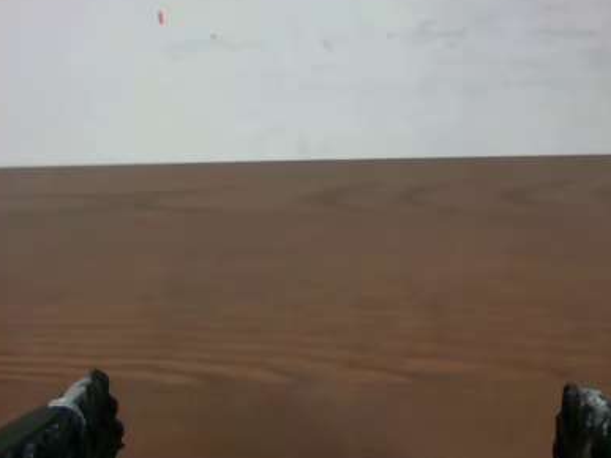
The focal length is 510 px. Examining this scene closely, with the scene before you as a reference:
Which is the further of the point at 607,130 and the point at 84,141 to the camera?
the point at 84,141

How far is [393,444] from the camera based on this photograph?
0.28 m

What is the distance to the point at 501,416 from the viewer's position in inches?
11.31

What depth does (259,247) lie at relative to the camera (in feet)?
1.52

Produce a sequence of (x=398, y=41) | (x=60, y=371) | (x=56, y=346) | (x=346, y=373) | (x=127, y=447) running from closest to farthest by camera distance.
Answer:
(x=127, y=447) → (x=346, y=373) → (x=60, y=371) → (x=56, y=346) → (x=398, y=41)

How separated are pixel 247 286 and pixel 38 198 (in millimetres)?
310

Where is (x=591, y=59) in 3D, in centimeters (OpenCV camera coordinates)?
(31.4, -18.7, 54.3)

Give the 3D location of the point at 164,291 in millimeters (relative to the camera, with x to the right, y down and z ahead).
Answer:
(-111, 50, 416)

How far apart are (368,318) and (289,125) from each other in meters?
0.31

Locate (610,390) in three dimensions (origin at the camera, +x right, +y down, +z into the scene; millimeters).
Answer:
(184, 98, 295)

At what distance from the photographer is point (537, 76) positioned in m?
0.56

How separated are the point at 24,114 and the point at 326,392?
528mm

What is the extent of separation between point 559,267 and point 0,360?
16.60 inches

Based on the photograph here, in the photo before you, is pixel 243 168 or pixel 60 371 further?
pixel 243 168

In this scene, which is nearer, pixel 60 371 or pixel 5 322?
pixel 60 371

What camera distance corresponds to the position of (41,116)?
2.076 ft

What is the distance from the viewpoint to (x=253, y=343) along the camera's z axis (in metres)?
0.36

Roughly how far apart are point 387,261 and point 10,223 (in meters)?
0.38

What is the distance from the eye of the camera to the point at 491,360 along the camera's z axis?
324 millimetres

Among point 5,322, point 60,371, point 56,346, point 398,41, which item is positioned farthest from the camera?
point 398,41

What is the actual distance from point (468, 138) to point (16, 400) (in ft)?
1.66

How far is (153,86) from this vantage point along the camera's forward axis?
60.4 centimetres

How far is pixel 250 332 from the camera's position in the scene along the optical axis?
36.7 centimetres
